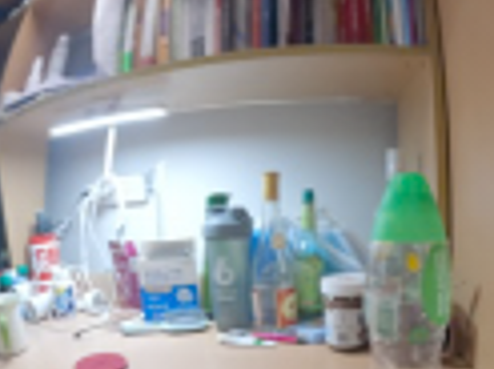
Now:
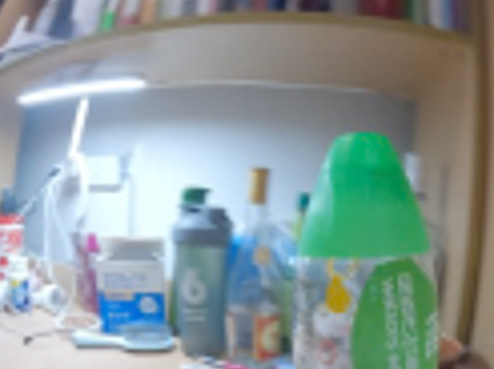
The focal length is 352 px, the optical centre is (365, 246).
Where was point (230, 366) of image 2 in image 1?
[258, 334]
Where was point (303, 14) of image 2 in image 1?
[292, 47]
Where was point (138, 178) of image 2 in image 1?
[162, 191]
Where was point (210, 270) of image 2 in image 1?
[237, 258]
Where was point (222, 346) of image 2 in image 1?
[250, 319]
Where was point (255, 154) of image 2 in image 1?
[263, 161]
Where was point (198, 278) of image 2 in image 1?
[227, 265]
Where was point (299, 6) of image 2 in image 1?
[288, 40]
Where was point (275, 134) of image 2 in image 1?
[279, 143]
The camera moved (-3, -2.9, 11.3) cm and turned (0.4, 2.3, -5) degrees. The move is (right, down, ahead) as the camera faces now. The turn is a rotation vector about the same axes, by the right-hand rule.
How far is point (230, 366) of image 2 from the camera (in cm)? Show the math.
Match in image 1: (258, 334)
Lens distortion: too large to triangulate
Estimated depth: about 42.6 cm
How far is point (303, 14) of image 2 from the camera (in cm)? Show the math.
Match in image 1: (292, 47)
Lens distortion: too large to triangulate
Estimated depth: about 34.8 cm
